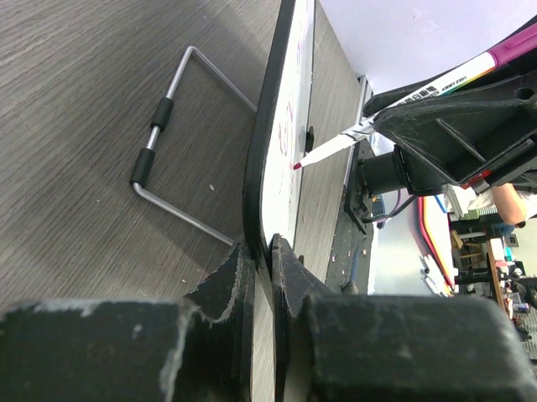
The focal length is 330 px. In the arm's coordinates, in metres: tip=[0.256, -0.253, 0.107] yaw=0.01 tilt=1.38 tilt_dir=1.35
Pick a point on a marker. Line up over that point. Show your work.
Marker: at (523, 42)
Spot straight below the gripper: (144, 270)
Gap right in the image ~ 0.080 m
Gap up in the image ~ 0.108 m
Image right, in the arm's axes = (cos(yaw), sin(yaw)) = (cos(0.01), sin(0.01)) = (1.000, 0.010)
Image up, in the arm's axes = (-sin(yaw), cos(yaw)) = (-0.010, 1.000)
Move = gap right * image right + gap up * image up = 0.080 * (1.000, 0.010) + 0.108 * (-0.010, 1.000) = (0.079, 0.109) m
Target = tip + move = (0.256, -0.253) + (0.079, 0.109) = (0.335, -0.144) m
Distance to move = sqrt(0.079**2 + 0.109**2) = 0.135 m
Lined up before moving (within 0.02 m)? 0.135 >= 0.02, so no
